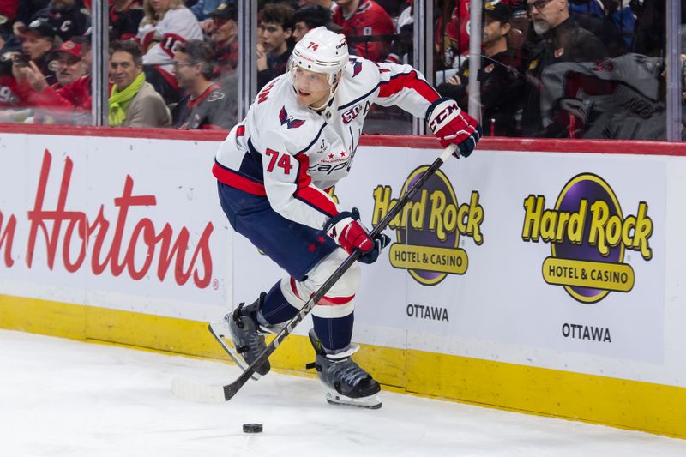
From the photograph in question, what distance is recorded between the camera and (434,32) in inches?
338

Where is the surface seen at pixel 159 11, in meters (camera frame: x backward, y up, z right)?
(-10.41, 0.91, -0.77)

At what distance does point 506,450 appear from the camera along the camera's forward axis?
6852mm

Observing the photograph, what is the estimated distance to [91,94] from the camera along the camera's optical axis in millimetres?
10625

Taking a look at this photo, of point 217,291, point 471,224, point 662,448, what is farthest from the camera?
point 217,291

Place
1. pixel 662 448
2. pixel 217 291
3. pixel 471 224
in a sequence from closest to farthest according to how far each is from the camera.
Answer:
pixel 662 448
pixel 471 224
pixel 217 291

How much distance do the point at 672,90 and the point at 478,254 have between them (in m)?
0.93

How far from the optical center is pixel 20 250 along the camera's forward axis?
10773 millimetres

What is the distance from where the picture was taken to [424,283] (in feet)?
27.1

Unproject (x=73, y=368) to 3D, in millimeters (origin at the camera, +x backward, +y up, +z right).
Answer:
(-9164, -518, -1000)

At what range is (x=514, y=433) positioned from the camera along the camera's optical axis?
722 cm

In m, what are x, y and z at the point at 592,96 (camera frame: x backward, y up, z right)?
(-7.82, 0.42, 0.79)

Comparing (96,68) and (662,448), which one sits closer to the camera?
(662,448)

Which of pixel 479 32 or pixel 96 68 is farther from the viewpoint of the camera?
pixel 96 68

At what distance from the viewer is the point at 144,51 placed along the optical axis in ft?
34.3

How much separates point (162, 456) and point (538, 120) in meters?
1.99

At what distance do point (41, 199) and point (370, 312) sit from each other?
2.49 meters

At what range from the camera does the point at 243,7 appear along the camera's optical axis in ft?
31.9

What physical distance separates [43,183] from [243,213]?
8.53ft

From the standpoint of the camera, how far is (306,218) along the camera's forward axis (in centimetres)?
753

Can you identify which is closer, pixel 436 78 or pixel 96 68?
pixel 436 78

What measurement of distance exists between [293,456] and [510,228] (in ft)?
4.65

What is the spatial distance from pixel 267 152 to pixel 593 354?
1157 mm
